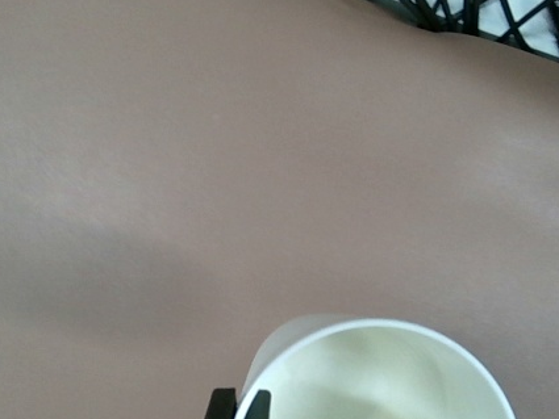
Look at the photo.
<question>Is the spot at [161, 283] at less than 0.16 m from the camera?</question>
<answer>no</answer>
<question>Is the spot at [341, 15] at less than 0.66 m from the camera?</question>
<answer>yes</answer>
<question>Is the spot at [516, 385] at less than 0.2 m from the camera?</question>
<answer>no</answer>
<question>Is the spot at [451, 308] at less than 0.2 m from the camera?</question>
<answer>no</answer>
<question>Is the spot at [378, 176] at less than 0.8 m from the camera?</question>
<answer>yes</answer>
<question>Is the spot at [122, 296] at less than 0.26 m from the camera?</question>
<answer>no</answer>
